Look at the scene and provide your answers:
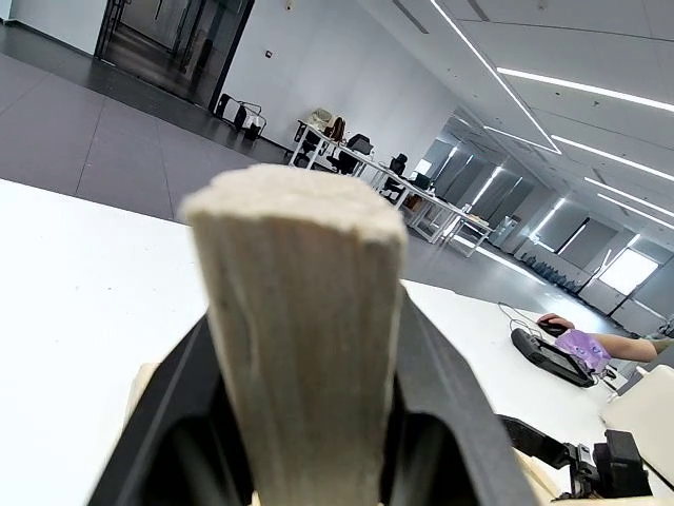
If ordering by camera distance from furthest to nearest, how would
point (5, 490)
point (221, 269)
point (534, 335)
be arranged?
1. point (534, 335)
2. point (5, 490)
3. point (221, 269)

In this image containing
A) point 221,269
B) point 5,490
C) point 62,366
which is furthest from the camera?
point 62,366

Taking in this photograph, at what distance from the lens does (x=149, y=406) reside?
5.6 cm

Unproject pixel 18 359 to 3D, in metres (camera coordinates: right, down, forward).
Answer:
(-0.214, 0.064, 0.213)

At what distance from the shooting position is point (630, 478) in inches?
8.96

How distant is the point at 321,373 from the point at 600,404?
0.987m

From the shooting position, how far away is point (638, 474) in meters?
0.229

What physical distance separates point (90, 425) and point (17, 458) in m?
0.038

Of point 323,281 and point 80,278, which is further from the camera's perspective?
point 80,278

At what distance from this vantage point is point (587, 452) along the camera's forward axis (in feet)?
0.897

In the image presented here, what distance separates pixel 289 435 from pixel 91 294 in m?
0.313

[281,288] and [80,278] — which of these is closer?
[281,288]

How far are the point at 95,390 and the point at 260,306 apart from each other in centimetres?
24.5

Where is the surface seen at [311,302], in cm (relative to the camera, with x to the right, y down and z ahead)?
(-0.4, 0.6, 5.4)

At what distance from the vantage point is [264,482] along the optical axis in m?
0.064

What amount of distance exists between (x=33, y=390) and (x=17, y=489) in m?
0.063

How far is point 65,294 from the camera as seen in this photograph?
27.6 centimetres

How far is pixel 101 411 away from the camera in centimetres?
21.5

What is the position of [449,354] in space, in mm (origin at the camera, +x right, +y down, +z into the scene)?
(23, 18, 65)

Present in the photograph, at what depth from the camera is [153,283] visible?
34.1 cm

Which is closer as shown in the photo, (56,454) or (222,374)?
(222,374)

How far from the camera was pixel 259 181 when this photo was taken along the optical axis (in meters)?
0.063
